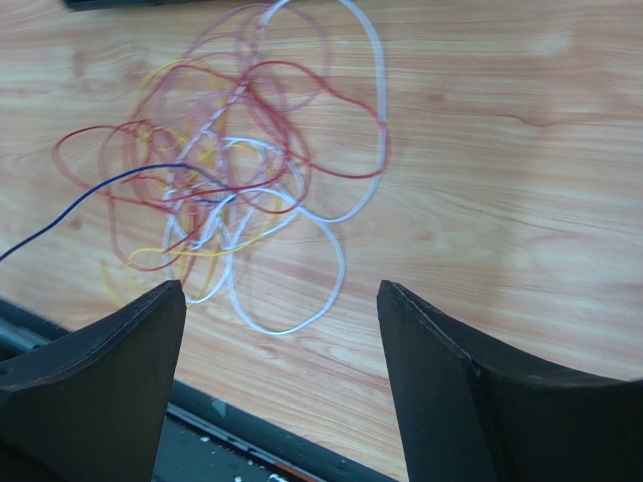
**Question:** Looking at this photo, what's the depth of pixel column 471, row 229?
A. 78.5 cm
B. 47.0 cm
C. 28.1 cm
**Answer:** C.

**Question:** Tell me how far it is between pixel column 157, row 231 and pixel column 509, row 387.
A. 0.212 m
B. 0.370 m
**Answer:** B.

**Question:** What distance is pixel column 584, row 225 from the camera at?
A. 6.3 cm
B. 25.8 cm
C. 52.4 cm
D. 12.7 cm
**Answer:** B.

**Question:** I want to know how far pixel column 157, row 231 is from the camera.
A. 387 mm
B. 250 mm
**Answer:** A.

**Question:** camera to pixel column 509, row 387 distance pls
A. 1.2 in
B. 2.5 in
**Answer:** B.

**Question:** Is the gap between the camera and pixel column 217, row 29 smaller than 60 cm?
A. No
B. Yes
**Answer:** B.

